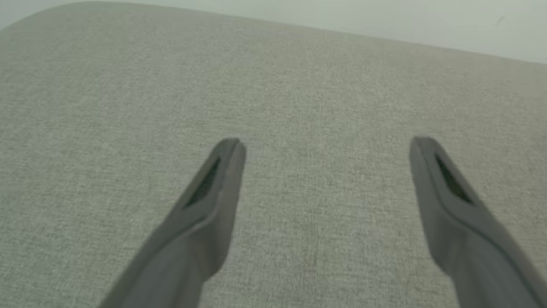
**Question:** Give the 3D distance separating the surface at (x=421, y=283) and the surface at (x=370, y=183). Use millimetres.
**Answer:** 64 mm

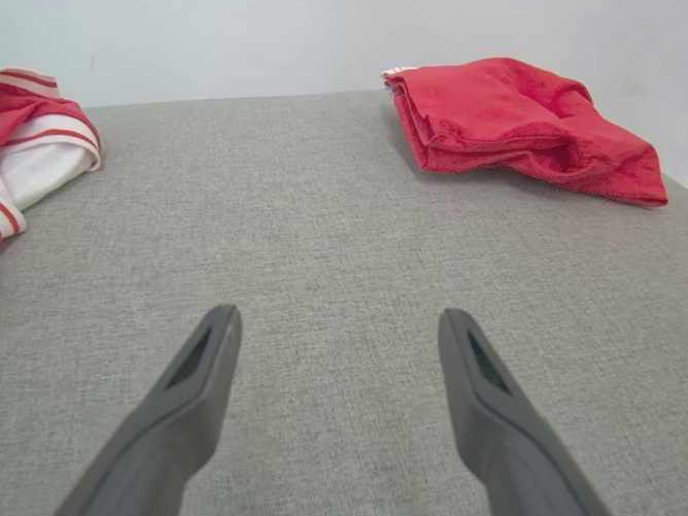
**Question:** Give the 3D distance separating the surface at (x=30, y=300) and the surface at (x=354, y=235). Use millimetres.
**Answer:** 149 mm

